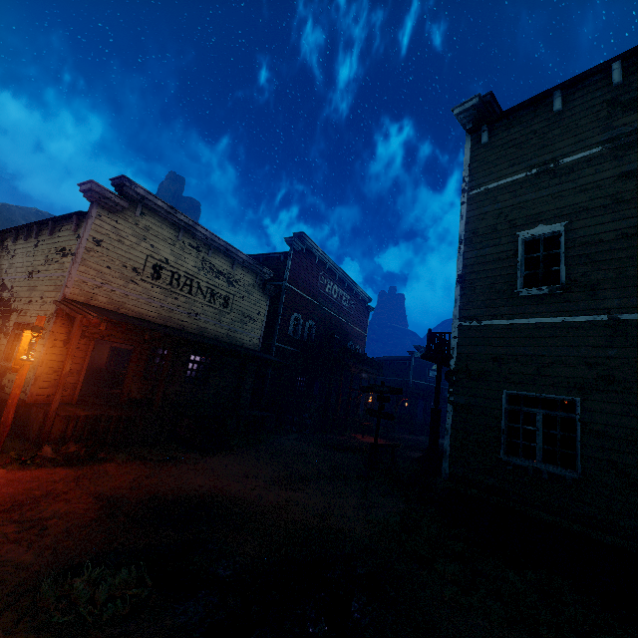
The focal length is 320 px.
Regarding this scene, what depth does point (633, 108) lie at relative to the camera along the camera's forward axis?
704 centimetres

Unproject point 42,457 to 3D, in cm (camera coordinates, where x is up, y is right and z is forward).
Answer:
(-328, -656, 757)

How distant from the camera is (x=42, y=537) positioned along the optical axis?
4695mm

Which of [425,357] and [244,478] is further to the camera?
[425,357]

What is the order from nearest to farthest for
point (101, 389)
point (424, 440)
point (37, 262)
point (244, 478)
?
point (244, 478) → point (37, 262) → point (101, 389) → point (424, 440)

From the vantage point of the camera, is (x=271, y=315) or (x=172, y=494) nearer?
(x=172, y=494)

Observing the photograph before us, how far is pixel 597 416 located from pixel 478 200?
20.1 feet

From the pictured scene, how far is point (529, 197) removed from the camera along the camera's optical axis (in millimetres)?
8180

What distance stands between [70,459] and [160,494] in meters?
2.53

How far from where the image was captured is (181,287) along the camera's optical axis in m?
13.9

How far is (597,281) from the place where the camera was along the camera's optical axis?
6730mm

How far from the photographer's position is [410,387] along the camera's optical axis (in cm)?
3400

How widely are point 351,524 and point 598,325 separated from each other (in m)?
6.63

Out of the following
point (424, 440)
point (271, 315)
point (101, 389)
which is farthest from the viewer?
point (424, 440)

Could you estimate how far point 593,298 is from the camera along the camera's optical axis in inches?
264

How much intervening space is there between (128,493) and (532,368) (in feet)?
30.1

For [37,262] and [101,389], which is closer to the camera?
[37,262]

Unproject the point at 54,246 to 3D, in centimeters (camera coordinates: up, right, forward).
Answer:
(256, -939, 1131)

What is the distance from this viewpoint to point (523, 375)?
729 cm

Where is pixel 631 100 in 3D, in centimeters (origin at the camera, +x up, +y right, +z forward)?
(487, 696, 711)

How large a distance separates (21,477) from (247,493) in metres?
4.70

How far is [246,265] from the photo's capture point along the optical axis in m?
17.3

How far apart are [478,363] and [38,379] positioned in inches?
496
